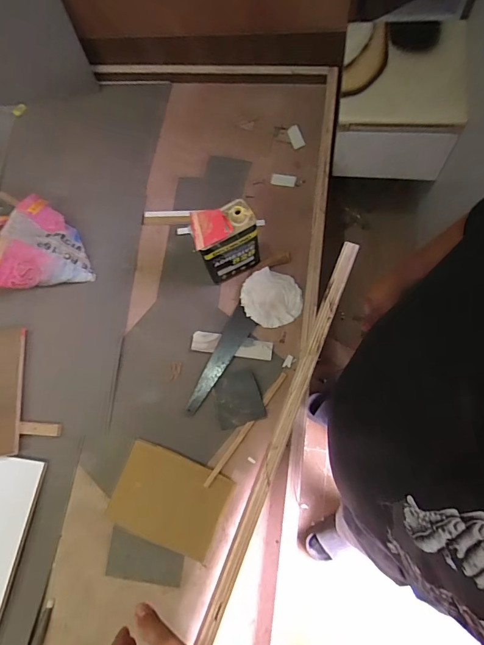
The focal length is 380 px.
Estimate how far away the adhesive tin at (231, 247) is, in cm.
109.4
